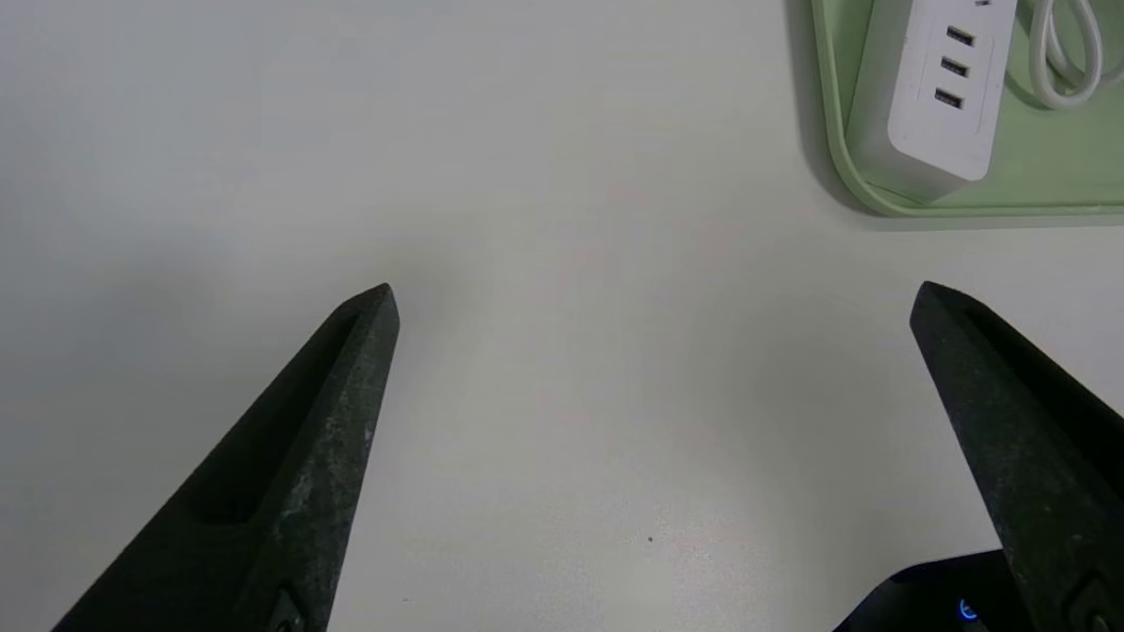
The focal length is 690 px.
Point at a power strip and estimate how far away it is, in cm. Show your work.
Location: (938, 41)
Opposite edges: (863, 55), (1003, 79)
Size in pixels = √((1003 - 863)² + (79 - 55)²) = 142 px
Physical size ≈ 5.6 cm
Distance = focal length · physical size / size in pixels = 690 · 5.6 / 142 = 27.2 cm
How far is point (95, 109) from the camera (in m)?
0.228
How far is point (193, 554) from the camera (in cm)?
7.1
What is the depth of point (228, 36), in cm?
24.1
